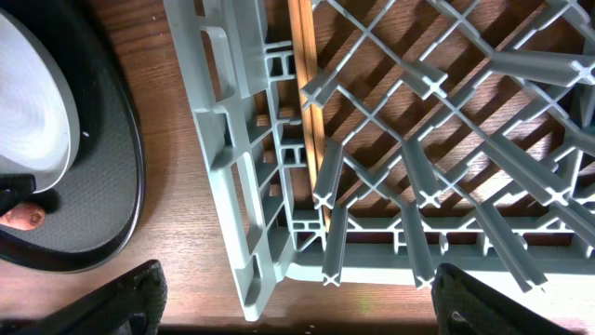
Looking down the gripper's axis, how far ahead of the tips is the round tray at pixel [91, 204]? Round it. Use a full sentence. In the pointing direction, the distance still to close between the jaws and the round tray is 0.21 m.
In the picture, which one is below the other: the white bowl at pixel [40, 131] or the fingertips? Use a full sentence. The fingertips appear below the white bowl at pixel [40, 131] in the picture.
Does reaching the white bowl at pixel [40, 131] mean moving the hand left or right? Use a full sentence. Compared with the jaws, the white bowl is off to the left.
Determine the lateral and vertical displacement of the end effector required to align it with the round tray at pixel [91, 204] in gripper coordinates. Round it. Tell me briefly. The gripper should go 0.22 m left and 0.10 m down.
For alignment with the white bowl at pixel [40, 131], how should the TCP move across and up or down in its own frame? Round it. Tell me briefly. It's 0.25 m left and 0.02 m down.
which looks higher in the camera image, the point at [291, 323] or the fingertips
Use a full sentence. The fingertips are higher in the camera image.
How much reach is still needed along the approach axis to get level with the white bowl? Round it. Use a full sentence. Depth-wise, along the approach, the white bowl lies in front of the fingers by 0.21 m.
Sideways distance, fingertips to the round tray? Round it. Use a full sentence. Seen from the wrist camera, the round tray is offset from the fingertips by 0.22 m left.
